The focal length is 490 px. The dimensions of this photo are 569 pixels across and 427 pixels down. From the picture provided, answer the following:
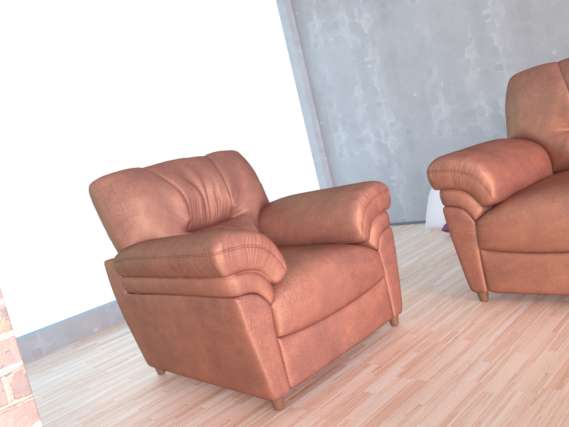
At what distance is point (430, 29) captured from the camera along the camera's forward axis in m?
3.78

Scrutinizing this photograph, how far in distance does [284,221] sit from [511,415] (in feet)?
4.03

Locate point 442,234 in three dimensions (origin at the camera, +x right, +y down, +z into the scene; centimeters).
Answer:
(115, 16, 361)

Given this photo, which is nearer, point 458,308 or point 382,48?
point 458,308

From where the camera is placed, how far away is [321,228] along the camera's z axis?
207cm

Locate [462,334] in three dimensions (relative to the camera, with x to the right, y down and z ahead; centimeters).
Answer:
(67, 46, 186)

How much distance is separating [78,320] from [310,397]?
2.03 meters

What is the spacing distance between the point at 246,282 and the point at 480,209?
42.1 inches

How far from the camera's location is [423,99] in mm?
3964

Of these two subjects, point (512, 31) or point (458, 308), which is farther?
point (512, 31)

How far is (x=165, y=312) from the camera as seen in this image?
73.0 inches

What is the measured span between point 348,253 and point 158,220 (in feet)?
2.62

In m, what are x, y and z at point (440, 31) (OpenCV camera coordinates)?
(1.18, -1.37, 3.73)

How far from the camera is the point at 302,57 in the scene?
4727mm

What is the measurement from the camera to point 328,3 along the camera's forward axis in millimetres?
4386

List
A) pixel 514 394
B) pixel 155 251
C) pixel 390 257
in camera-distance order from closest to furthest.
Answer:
pixel 514 394 → pixel 155 251 → pixel 390 257

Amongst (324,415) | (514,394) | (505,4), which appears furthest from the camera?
(505,4)

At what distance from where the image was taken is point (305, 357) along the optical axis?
1682 millimetres

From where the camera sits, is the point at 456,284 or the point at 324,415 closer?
the point at 324,415

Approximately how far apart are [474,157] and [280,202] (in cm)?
90

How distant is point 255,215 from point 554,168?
56.9 inches

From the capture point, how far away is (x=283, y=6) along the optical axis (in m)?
4.65

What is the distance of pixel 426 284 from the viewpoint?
2559 millimetres
